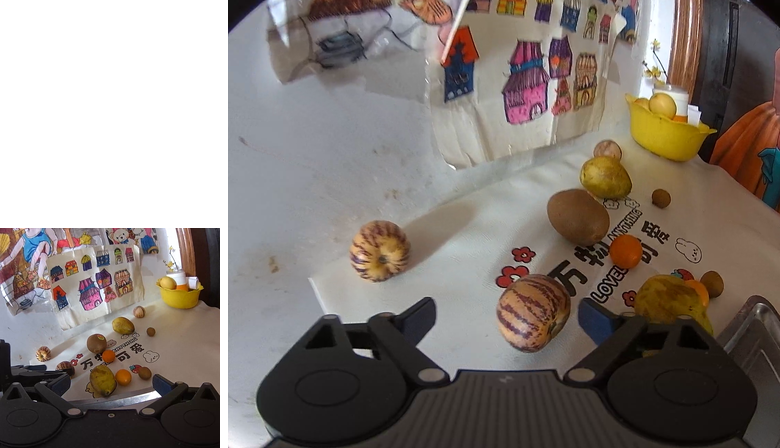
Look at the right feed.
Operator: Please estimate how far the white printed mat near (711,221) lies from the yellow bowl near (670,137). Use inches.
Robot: 7.7 inches
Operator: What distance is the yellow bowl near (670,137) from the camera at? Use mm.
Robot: 397 millimeters
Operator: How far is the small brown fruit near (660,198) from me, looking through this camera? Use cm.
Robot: 30.8 centimeters
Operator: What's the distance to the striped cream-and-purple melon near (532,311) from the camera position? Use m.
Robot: 0.147 meters
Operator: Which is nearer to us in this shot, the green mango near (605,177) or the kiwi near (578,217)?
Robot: the kiwi
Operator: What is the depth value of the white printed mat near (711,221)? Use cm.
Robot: 30.1 centimeters
